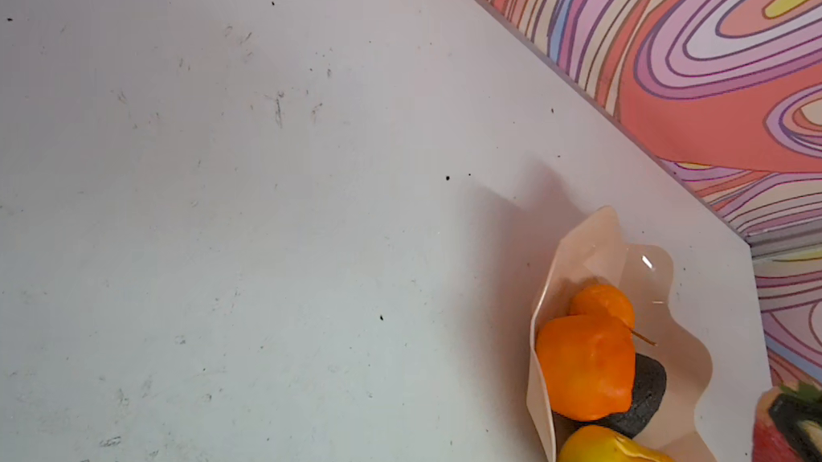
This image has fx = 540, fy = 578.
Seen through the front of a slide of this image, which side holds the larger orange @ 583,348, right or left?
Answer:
Right
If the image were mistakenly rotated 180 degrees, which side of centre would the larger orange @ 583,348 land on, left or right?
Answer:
Left
